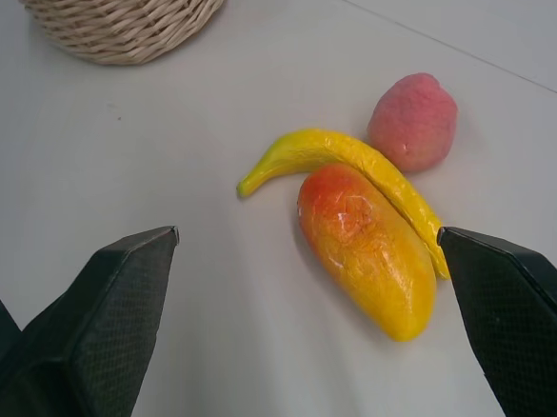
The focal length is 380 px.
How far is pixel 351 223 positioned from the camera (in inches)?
7.86

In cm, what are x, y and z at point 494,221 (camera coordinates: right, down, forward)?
(14.2, 0.8, 24.4)

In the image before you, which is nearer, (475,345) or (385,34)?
(475,345)

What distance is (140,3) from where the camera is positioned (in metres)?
0.29

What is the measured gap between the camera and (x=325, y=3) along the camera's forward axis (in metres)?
0.36

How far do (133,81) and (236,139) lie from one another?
4.82 inches

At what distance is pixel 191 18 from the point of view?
0.33 m

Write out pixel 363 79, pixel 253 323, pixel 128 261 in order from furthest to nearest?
pixel 363 79
pixel 253 323
pixel 128 261

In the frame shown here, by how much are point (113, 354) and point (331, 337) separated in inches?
6.71

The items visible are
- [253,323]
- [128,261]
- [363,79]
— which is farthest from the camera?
[363,79]

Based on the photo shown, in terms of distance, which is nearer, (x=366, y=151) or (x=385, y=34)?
(x=366, y=151)

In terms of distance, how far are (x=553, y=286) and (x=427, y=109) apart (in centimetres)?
18.7

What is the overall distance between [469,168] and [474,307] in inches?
8.16

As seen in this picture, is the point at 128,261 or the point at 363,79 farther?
the point at 363,79

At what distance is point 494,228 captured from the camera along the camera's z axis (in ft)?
0.79

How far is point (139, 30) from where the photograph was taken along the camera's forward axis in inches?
12.24

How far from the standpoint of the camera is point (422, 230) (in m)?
0.21

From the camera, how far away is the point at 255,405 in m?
0.20

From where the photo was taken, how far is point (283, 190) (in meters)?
0.27

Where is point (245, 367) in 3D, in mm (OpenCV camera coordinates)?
(-19, 90, 213)

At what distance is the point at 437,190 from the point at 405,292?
102mm

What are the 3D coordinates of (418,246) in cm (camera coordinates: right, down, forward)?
(7.4, 2.0, 19.7)

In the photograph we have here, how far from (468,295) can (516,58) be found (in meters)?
0.31
